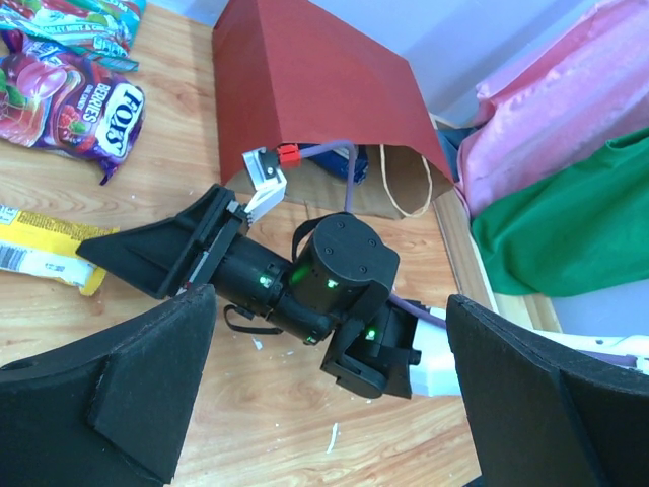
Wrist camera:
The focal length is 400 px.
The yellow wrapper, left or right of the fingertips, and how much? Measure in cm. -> 24.7 left
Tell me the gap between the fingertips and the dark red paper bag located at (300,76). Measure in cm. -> 38.8
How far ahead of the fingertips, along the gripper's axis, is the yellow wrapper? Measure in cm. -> 12.6
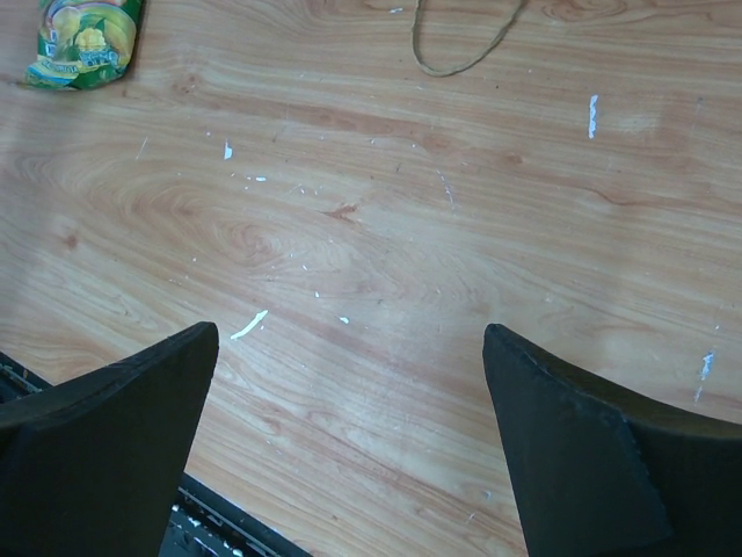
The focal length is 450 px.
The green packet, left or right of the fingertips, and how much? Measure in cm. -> 24.2 left
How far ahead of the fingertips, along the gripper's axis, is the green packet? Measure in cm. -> 33.3
